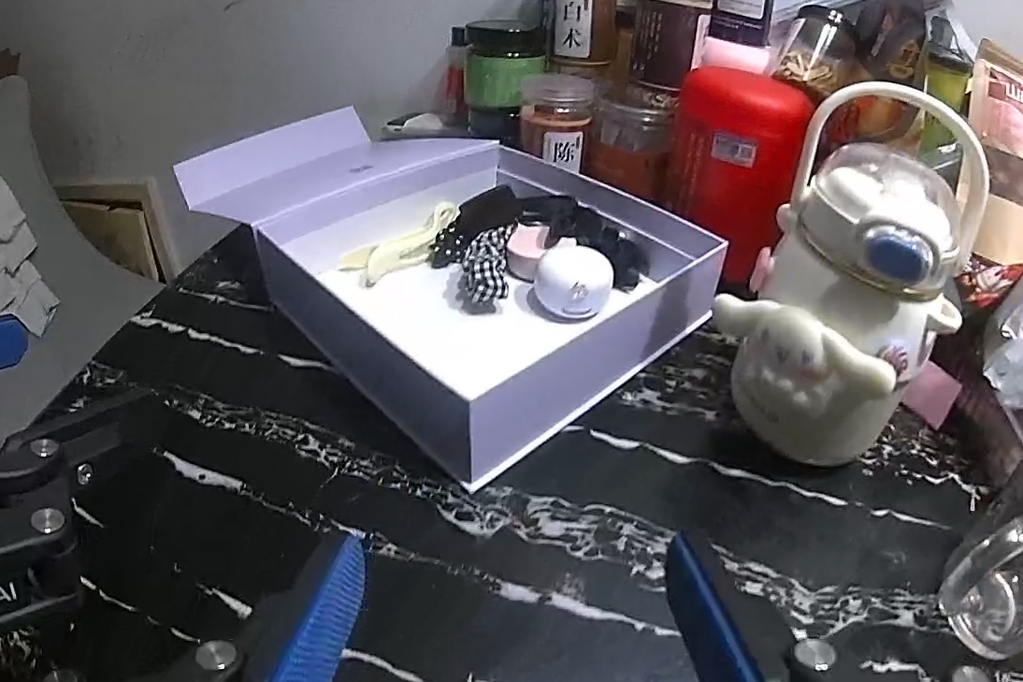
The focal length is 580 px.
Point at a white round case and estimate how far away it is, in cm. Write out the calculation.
Location: (572, 286)
Endpoints: (537, 268), (609, 299)
Span in pixels = √((609 - 537)² + (299 - 268)²) = 78 px
Actual span ≈ 4.9 cm
Distance from the camera = focal length · actual span / span in pixels = 580 · 4.9 / 78 = 36.4 cm
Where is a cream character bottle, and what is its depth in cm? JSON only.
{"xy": [846, 322], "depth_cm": 22.0}
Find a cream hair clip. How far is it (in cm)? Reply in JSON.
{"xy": [393, 252], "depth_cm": 39.2}
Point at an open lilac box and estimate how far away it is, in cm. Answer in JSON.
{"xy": [556, 406], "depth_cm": 29.4}
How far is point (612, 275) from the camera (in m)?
0.36
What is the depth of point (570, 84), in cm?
42.1
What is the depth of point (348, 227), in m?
0.40
